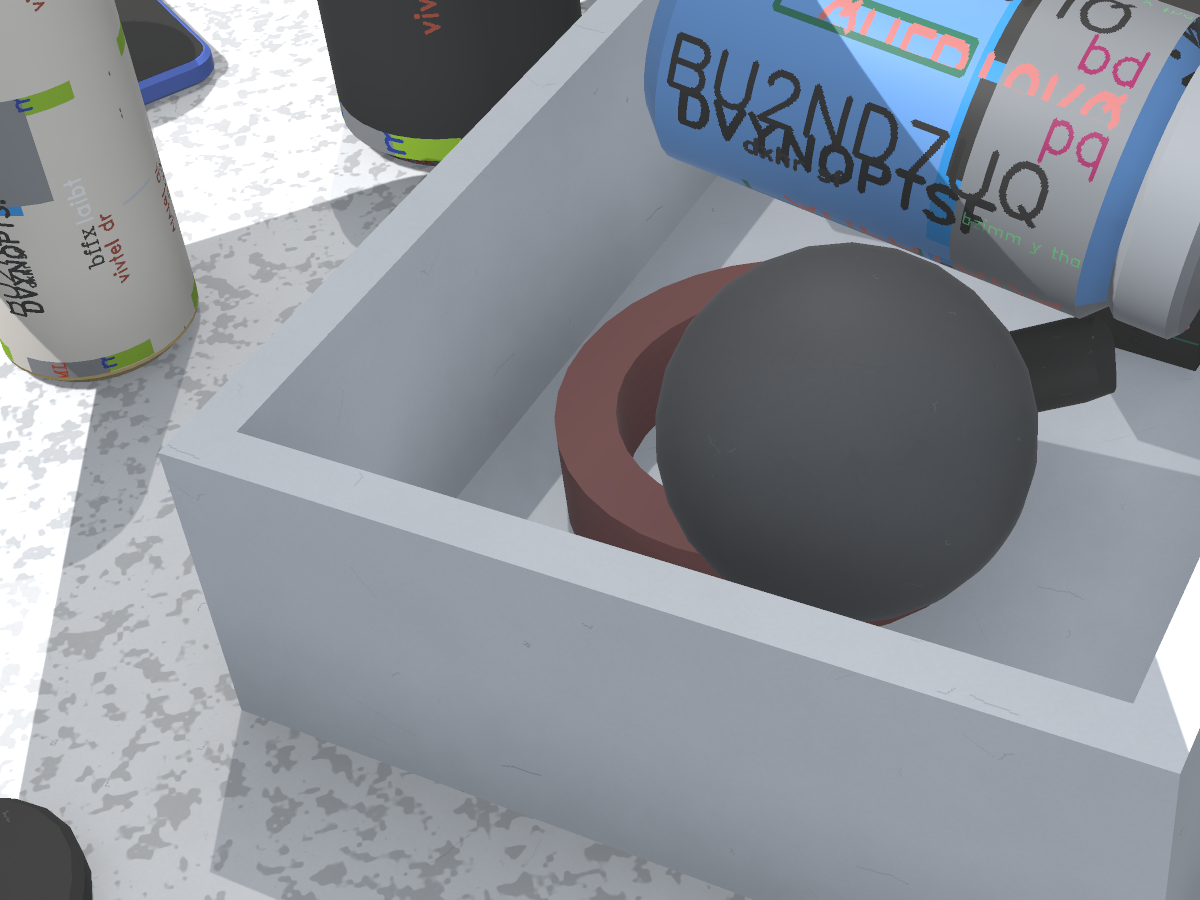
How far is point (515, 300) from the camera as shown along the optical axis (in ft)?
1.65

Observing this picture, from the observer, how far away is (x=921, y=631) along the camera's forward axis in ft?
1.49

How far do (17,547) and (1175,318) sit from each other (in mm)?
272

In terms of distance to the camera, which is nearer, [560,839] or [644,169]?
[560,839]

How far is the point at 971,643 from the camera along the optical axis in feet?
1.48

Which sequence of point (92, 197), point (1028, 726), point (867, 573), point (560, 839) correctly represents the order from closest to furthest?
point (1028, 726) < point (867, 573) < point (560, 839) < point (92, 197)

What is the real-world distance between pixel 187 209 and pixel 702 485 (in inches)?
10.52

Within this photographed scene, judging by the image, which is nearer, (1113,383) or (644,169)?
(1113,383)

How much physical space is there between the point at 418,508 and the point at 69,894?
0.11m

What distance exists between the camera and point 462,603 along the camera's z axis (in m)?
0.39

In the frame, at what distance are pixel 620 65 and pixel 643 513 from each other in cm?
12.5

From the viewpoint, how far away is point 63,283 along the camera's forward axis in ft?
1.73

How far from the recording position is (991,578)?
1.519 feet

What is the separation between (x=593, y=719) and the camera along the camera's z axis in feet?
1.30

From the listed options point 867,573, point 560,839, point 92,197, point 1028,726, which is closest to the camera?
point 1028,726

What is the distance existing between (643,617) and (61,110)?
0.22 m

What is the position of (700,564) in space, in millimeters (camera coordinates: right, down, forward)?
(21, 24, 446)

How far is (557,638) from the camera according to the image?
386 mm

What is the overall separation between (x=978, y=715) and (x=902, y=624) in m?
0.11

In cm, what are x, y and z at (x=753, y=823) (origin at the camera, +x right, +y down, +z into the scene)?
(2.8, 6.9, 39.4)

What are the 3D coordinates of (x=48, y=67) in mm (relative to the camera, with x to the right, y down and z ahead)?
(-127, -88, 492)

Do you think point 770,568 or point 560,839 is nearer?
point 770,568

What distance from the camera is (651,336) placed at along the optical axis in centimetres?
50.0
